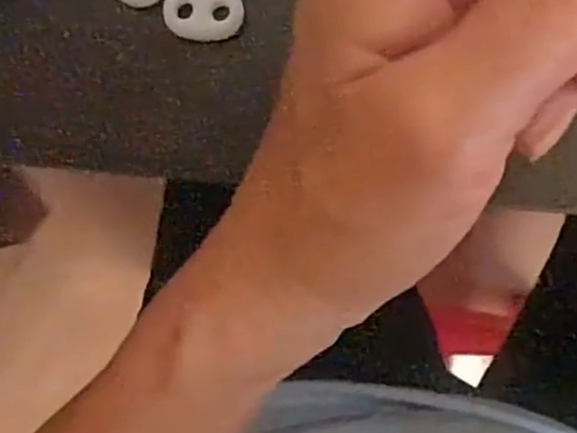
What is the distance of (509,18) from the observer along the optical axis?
0.124m

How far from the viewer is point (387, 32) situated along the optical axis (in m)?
0.133

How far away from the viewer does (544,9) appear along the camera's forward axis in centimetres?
12.3

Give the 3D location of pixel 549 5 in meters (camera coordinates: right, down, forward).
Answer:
(0.045, -0.037, 0.123)

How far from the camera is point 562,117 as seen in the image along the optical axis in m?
0.166

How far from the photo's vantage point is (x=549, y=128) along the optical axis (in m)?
0.167

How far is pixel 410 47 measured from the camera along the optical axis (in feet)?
0.439

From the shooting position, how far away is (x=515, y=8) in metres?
0.124

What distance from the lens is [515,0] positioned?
125 mm

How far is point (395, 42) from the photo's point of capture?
0.437 ft

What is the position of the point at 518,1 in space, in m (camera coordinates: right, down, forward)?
(0.040, -0.038, 0.124)
